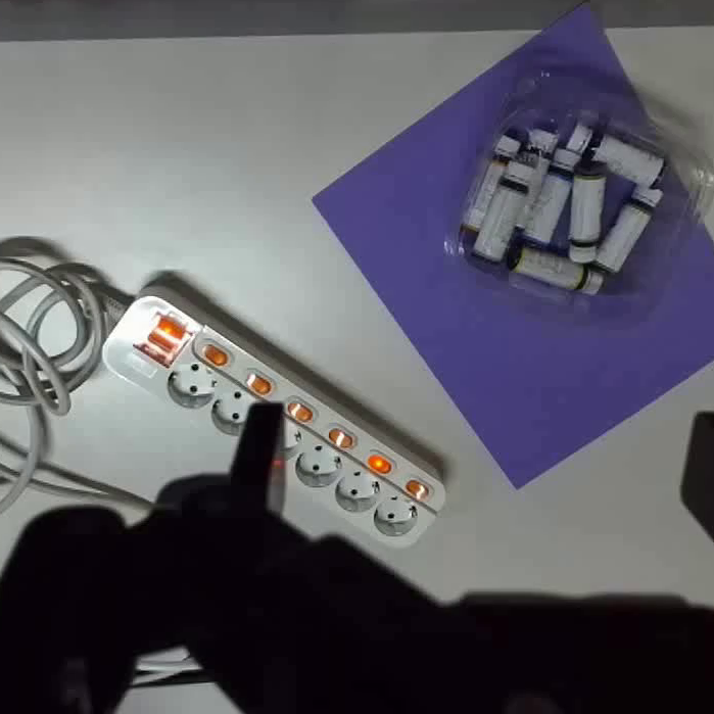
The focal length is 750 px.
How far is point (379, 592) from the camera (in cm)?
8.9
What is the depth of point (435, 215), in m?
0.608
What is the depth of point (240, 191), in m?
0.589
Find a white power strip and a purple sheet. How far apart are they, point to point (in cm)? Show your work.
White power strip: pixel (175, 352), depth ≈ 59.0 cm
Purple sheet: pixel (546, 378), depth ≈ 66.5 cm
Offset in the image plane ≈ 31.3 cm
Depth offset = 66.5 - 59.0 = 7.5 cm
Straight-line distance = √(offset in the image plane² + depth offset²) = √(31.3² + 7.5²) = 32.2 cm
